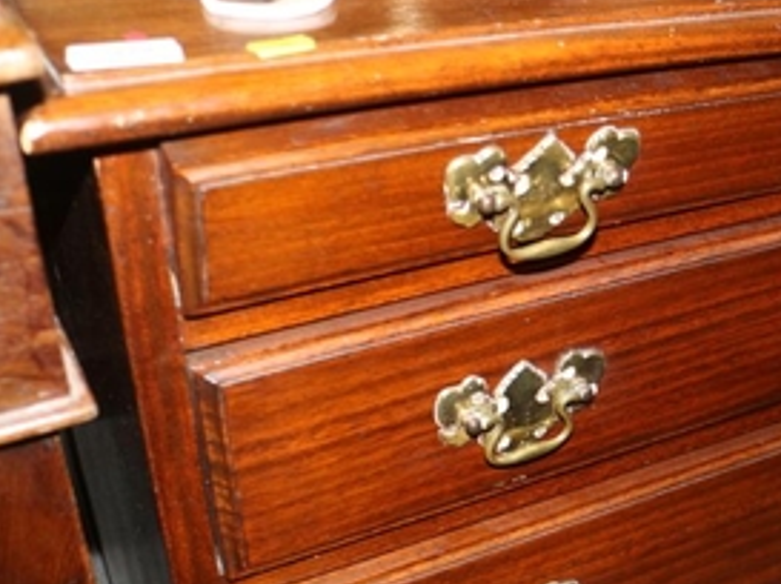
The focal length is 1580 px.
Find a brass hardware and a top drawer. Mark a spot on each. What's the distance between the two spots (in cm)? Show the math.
Brass hardware: pixel (542, 193), depth ~ 89.7 cm
Top drawer: pixel (653, 147), depth ~ 92.8 cm
Difference across the image ~ 7.2 cm
Depth difference = 92.8 - 89.7 = 3.1 cm
Distance = sqrt(difference across the image**2 + depth difference**2) = sqrt(7.2**2 + 3.1**2) = 7.8 cm
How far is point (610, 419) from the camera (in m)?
1.026
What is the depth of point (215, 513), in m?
0.913
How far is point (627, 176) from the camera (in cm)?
92.8
